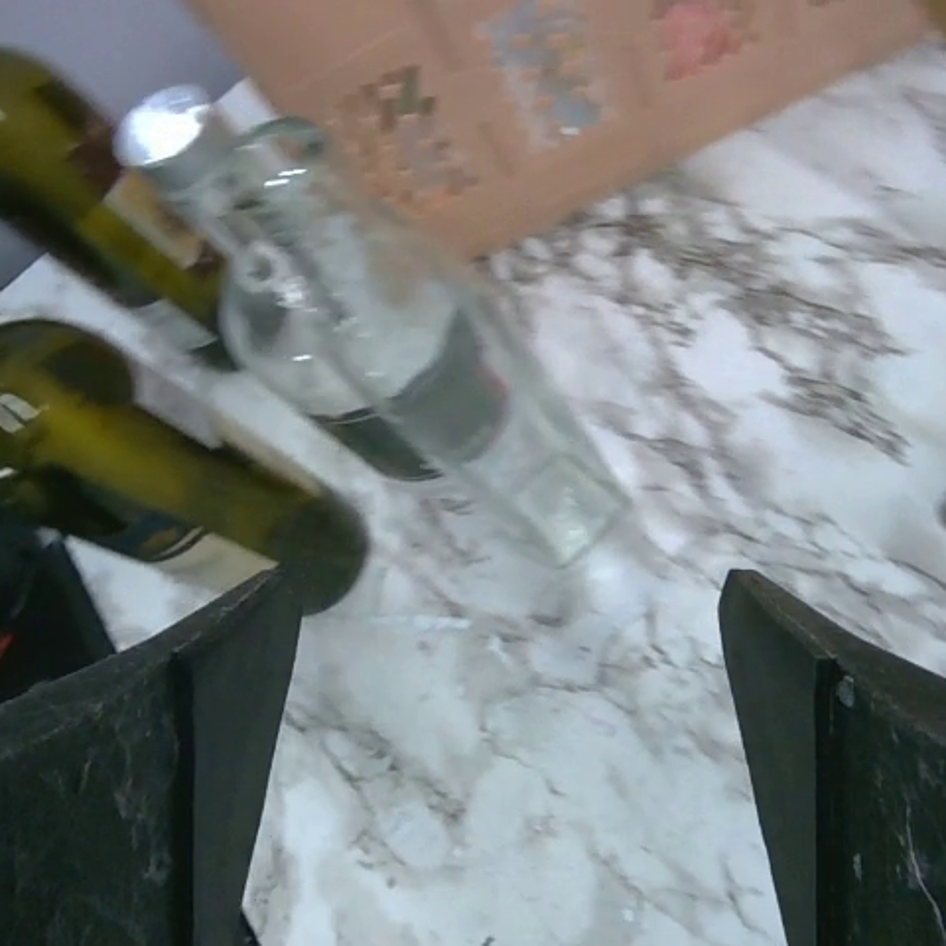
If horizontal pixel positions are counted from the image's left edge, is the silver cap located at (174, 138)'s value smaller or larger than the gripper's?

smaller

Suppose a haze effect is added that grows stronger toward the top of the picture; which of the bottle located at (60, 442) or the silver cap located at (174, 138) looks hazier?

the silver cap

